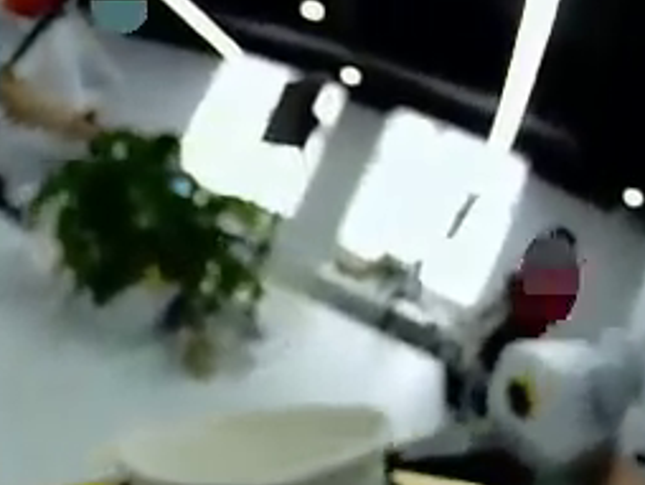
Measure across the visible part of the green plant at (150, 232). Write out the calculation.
Physical size ≈ 34.1 cm
Edges: (67, 164), (239, 306)
Size in the image = √((239 - 67)² + (306 - 164)²) = 223 px
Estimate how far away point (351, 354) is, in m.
1.440
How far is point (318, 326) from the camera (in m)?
1.641
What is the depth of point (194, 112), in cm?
549.9
